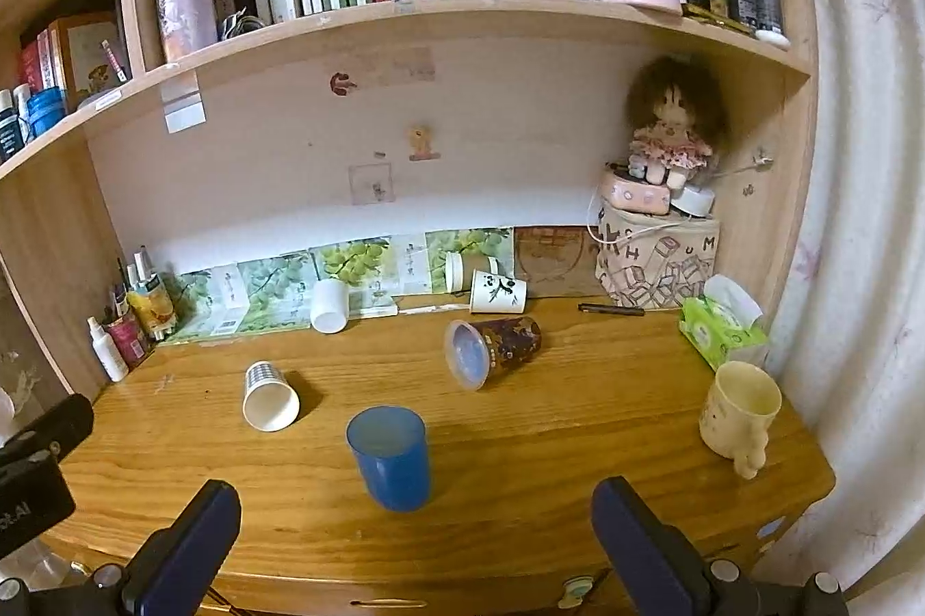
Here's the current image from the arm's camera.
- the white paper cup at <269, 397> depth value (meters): 0.505
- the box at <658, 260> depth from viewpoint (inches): 22.5
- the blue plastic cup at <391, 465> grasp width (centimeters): 6.3
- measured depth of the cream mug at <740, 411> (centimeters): 34.2
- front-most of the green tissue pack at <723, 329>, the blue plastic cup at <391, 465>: blue plastic cup
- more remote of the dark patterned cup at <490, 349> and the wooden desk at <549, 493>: dark patterned cup
